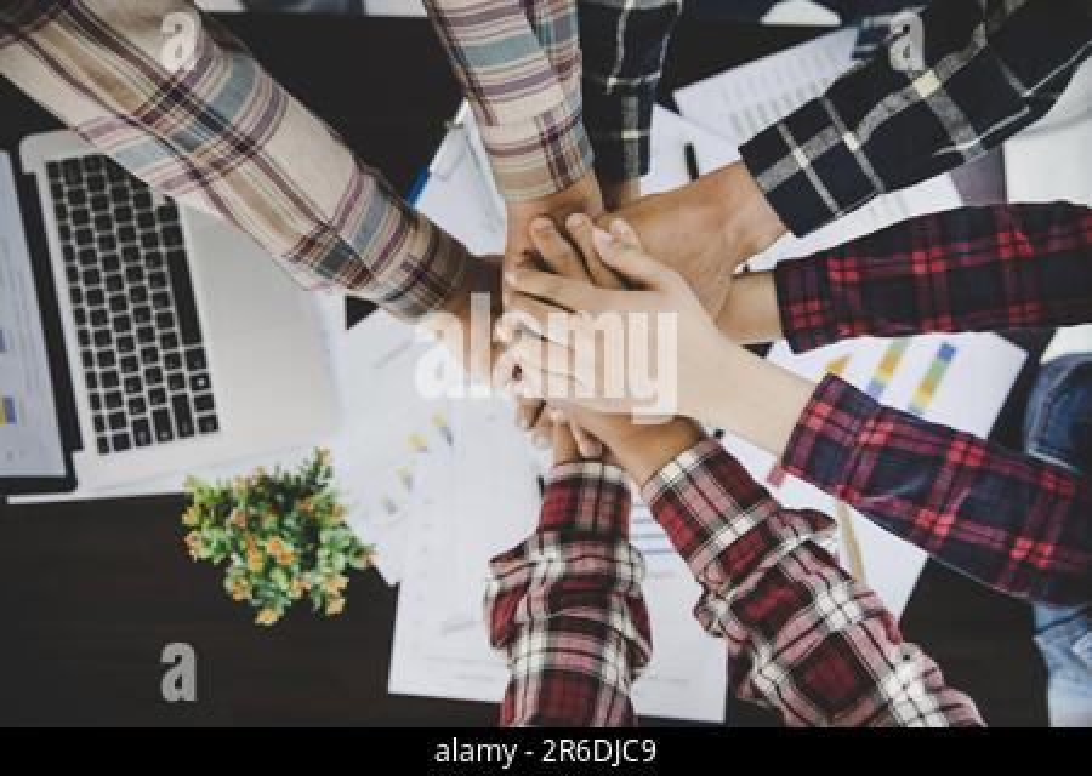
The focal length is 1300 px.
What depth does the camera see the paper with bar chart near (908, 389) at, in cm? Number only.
118.8

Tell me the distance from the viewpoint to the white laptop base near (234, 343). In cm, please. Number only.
117.4

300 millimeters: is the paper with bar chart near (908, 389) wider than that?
No

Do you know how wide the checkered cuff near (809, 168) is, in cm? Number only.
9.3

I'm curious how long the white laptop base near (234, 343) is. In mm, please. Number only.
359

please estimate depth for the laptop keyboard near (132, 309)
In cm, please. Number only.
118.0

